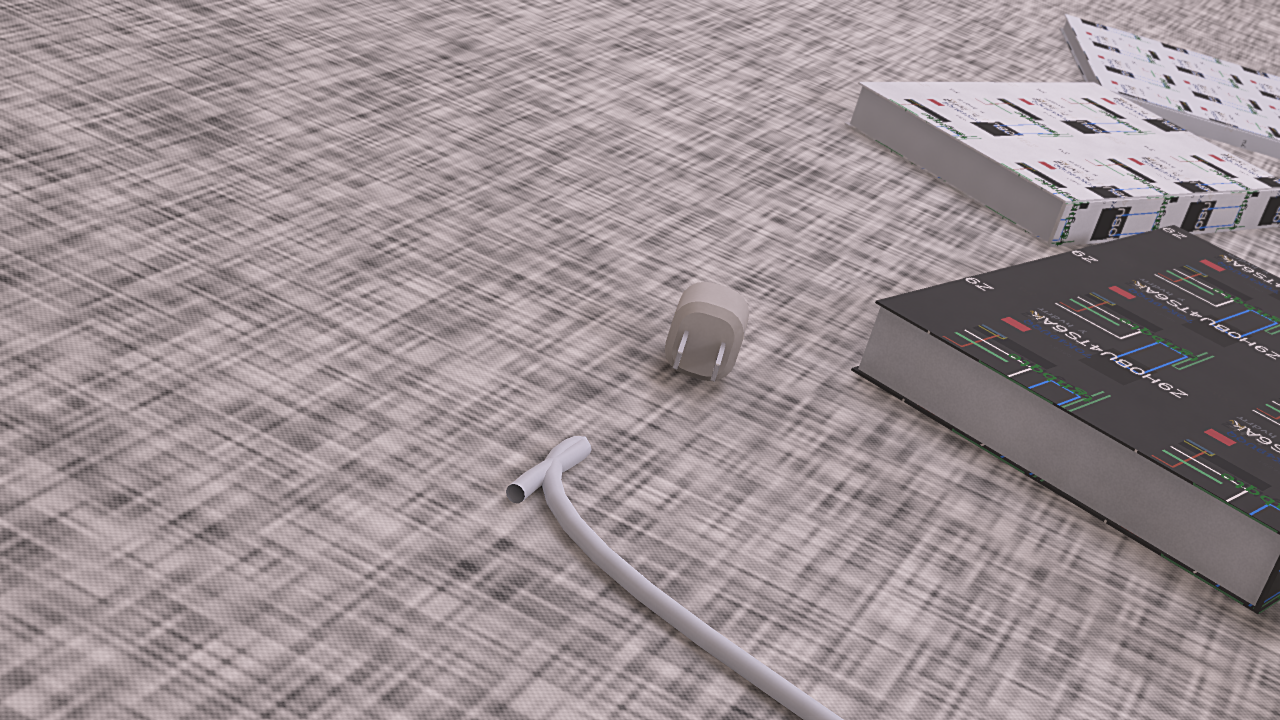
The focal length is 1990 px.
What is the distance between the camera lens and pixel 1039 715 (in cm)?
53.2

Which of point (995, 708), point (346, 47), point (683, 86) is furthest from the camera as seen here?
point (683, 86)

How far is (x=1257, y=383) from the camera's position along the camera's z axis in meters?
0.72

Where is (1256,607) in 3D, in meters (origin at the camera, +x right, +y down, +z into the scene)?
(0.192, 0.077, 0.620)

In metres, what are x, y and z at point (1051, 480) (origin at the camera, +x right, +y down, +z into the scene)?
(0.137, 0.040, 0.662)

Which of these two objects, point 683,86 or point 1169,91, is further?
point 1169,91

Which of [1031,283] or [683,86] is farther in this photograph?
[683,86]

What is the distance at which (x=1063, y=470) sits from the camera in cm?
65.8

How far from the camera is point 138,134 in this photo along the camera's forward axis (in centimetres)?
71.8

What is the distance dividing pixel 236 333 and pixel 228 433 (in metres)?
0.06

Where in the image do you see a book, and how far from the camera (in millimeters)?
[1066, 159], 939 millimeters

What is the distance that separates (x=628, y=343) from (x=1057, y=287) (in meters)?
0.18

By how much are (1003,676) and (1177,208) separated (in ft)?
1.50

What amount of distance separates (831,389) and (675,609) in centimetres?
18.3

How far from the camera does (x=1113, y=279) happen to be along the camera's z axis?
0.78 m

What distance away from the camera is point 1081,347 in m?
0.71

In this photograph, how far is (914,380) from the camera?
2.263 feet

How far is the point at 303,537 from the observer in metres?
0.51
